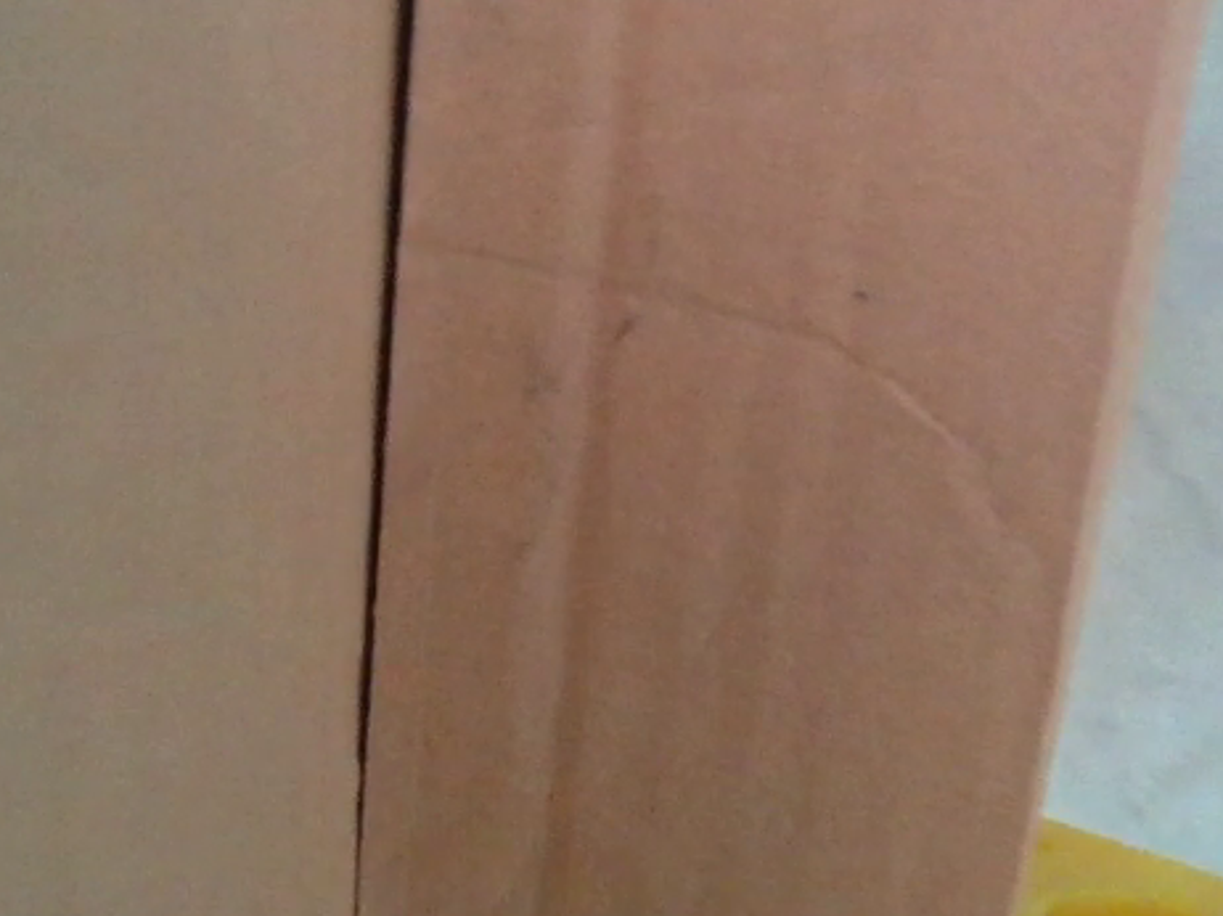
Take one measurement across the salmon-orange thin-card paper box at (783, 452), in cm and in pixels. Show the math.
Physical size: about 3.7 cm
Edge pixels: (390, 429), (1103, 471)
Apparent size = sqrt((1103 - 390)^2 + (471 - 429)^2) = 714 px
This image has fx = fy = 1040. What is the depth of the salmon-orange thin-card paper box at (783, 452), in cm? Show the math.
Depth = focal length * physical size / apparent size = 1040 * 3.7 / 714 = 5.4 cm
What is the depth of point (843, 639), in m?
0.056
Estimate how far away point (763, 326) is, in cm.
5.3
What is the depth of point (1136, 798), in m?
0.158
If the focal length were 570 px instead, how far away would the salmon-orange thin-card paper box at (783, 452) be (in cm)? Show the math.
Depth = focal length * physical size / apparent size = 570 * 3.7 / 714 = 3.0 cm
